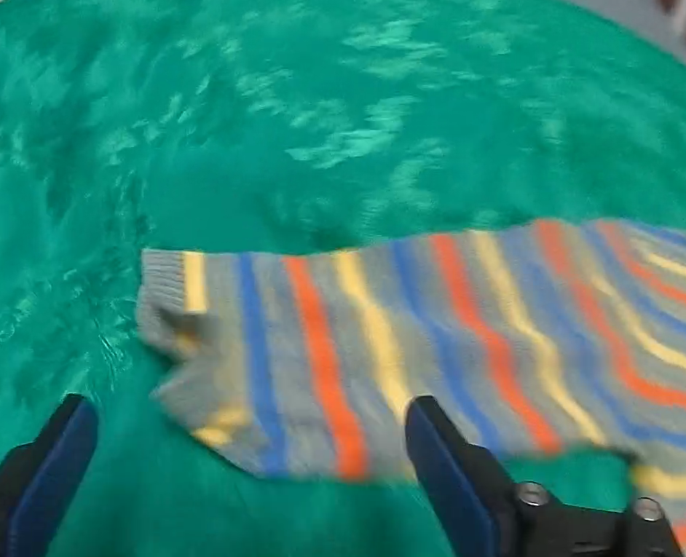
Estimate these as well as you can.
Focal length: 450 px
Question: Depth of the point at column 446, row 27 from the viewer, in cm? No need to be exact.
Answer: Roughly 45 cm from the viewpoint.

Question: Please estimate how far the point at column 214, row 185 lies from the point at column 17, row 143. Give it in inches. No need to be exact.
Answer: Looks like 6 in.

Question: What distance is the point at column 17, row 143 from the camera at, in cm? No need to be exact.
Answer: 23 cm or so.

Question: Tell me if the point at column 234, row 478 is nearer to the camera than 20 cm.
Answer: Yes.

